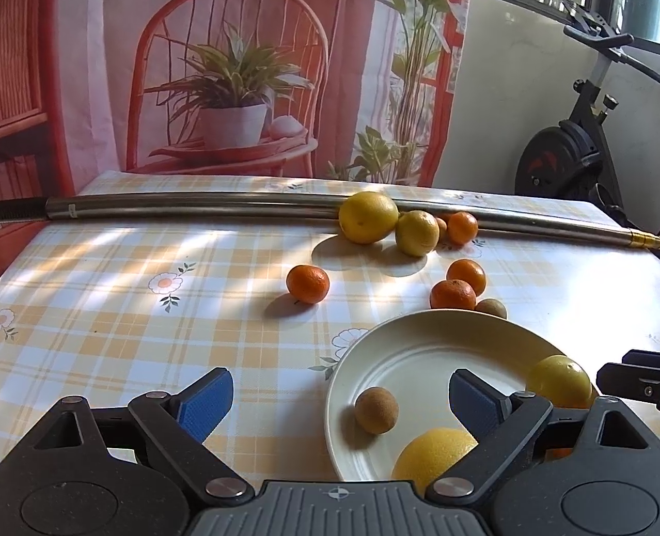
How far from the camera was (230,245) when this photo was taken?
1.223 feet

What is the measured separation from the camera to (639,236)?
0.473 meters

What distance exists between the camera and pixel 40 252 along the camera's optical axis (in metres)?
0.330

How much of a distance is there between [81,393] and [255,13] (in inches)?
25.28

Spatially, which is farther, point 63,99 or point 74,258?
point 63,99

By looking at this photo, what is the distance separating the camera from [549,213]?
55.0 centimetres

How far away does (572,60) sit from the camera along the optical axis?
47.82 inches

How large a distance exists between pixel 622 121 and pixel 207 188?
1.447 metres

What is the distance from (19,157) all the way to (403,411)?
24.29 inches

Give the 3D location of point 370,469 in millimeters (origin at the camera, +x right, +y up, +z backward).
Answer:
(22, -109, -188)

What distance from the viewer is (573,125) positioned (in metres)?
1.071

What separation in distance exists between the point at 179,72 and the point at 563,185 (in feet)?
3.918

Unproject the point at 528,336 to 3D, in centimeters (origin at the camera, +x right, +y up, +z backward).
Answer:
(14.9, -5.0, -26.0)

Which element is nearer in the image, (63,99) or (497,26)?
(63,99)

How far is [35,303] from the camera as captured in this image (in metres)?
0.267

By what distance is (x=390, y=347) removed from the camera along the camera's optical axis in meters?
0.253

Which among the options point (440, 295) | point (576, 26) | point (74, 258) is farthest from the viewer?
point (576, 26)

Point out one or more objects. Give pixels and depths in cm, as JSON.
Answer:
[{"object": "small brown fruit", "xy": [376, 409], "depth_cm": 20.1}, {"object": "checked tablecloth", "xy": [114, 305], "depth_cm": 28.2}, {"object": "yellow-green citrus", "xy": [560, 381], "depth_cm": 20.3}, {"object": "cream plate", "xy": [414, 351], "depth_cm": 26.0}, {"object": "lone mandarin", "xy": [308, 284], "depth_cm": 29.4}, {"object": "long metal pole", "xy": [192, 204], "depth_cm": 40.2}]
